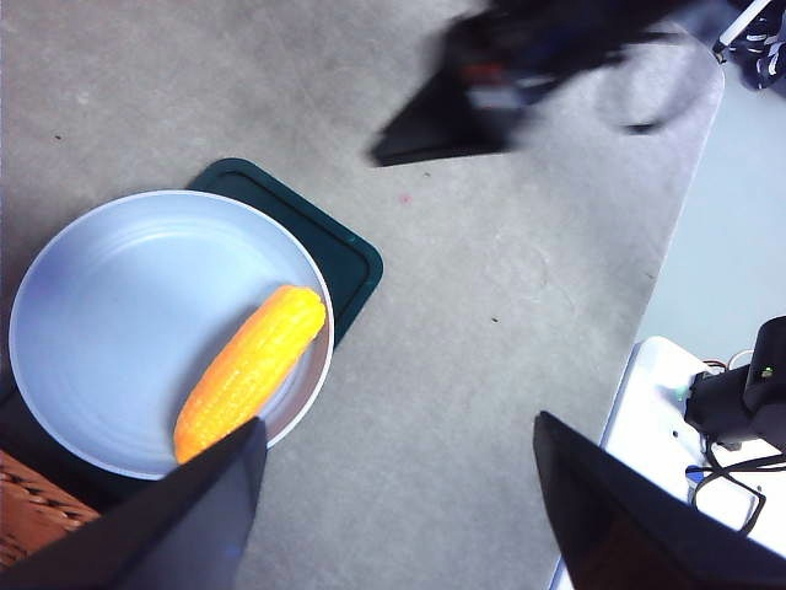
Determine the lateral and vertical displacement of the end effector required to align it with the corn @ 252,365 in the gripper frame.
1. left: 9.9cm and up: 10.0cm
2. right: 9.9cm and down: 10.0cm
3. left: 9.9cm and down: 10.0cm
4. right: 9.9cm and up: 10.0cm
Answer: 3. left: 9.9cm and down: 10.0cm
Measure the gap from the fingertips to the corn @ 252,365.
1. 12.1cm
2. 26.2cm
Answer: 2. 26.2cm
